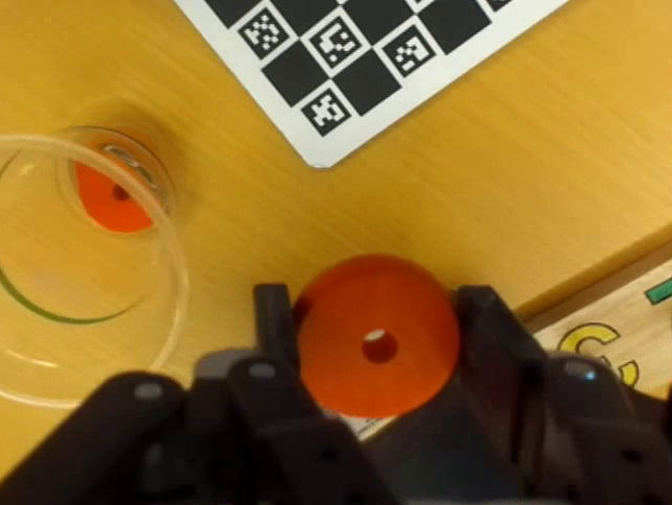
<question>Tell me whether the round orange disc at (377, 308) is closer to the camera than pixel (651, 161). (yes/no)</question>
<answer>Yes</answer>
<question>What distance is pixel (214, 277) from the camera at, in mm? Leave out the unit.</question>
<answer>351</answer>
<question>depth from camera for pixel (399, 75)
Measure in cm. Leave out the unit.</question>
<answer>30.3</answer>
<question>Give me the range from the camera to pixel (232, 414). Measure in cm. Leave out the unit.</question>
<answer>11.7</answer>
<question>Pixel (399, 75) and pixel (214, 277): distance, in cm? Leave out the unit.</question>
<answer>12.4</answer>
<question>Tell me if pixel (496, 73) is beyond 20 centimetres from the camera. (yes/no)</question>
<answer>Yes</answer>
